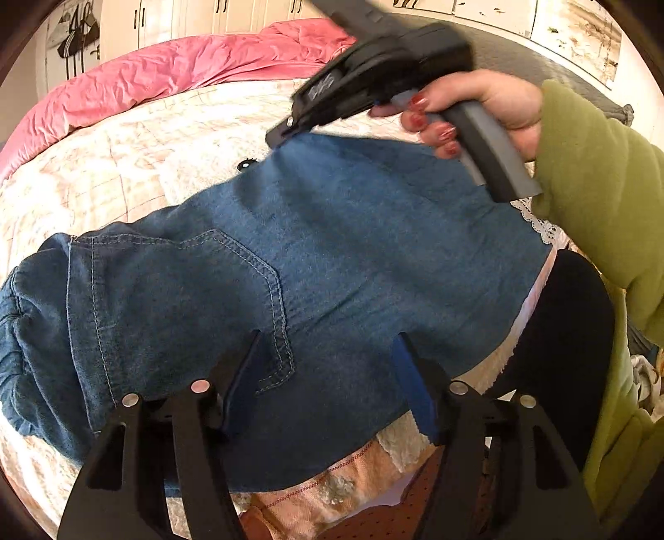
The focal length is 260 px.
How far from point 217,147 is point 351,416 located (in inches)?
11.86

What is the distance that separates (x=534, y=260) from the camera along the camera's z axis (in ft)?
0.655

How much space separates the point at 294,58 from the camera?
2.039ft

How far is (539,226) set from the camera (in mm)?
230

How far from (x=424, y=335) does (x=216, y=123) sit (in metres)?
0.387

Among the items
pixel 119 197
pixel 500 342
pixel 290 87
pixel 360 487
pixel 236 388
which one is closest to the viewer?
pixel 236 388

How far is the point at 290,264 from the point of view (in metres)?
0.141

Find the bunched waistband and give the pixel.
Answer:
(25, 332)

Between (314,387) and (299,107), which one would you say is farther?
(299,107)

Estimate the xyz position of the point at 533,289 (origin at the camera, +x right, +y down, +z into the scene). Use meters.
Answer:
(0.216, 0.017, 0.205)

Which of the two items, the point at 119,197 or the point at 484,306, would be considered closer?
the point at 484,306

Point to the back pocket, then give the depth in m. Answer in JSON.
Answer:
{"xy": [233, 299], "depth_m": 0.124}

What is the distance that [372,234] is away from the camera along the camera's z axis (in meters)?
0.166

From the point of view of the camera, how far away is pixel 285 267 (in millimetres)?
140

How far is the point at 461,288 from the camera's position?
0.508 feet

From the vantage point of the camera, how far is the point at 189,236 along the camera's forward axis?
13.6cm

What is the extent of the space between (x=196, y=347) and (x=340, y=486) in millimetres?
99

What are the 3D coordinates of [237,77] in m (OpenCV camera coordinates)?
(-0.284, -0.606, 0.575)

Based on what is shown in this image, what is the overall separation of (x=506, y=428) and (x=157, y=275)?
162 mm
